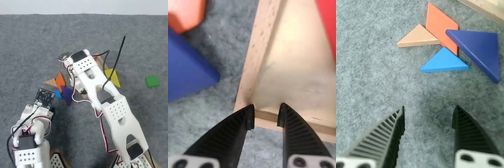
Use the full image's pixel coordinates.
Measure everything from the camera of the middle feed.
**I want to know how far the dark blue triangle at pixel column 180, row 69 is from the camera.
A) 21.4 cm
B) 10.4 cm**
B) 10.4 cm

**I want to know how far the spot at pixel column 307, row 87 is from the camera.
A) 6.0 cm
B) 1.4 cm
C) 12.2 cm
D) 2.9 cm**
C) 12.2 cm

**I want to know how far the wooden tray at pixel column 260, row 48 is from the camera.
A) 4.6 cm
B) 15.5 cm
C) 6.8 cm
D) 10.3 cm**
D) 10.3 cm

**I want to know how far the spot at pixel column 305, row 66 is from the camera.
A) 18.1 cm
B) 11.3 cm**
B) 11.3 cm

